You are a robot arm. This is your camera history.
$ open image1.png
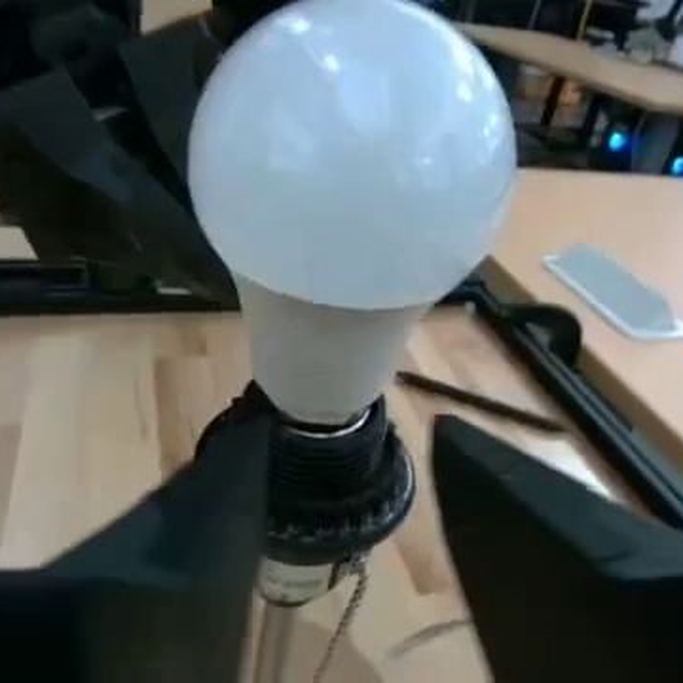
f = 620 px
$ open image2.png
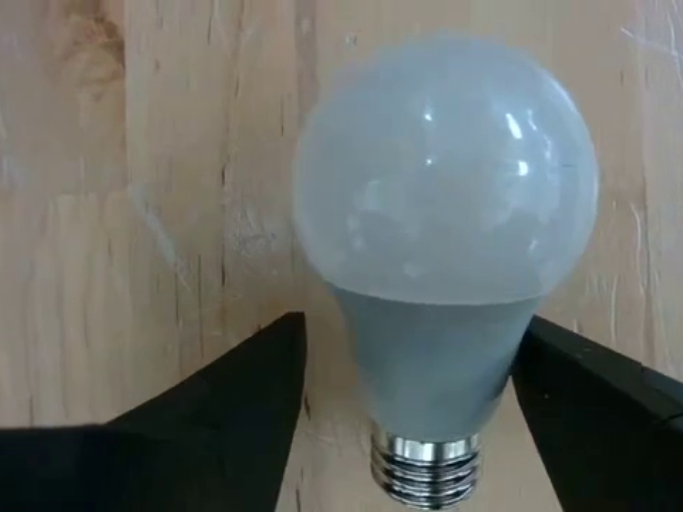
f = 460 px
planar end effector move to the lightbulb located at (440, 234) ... Right: 0.002 m; up: 0.028 m
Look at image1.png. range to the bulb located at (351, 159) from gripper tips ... 0.049 m
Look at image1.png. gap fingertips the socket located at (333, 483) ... 0.030 m
